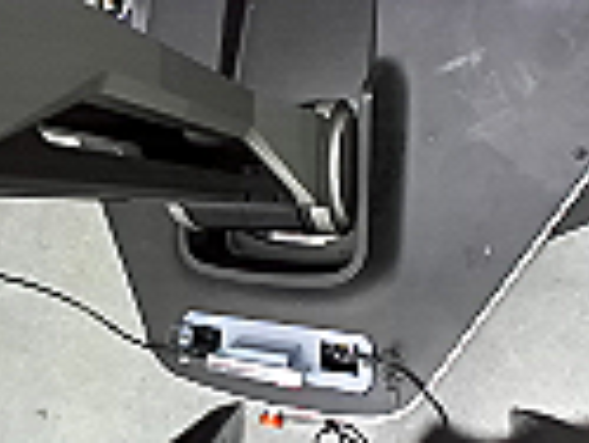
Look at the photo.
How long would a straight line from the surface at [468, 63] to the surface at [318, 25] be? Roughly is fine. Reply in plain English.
~196 mm
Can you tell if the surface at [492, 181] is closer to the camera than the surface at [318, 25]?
yes
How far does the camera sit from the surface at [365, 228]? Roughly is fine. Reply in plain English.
Estimated at 374 mm.
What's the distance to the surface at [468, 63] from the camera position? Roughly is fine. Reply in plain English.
Looks like 381 mm.
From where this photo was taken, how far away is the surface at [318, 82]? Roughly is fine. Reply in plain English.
The surface at [318, 82] sits about 479 mm away.
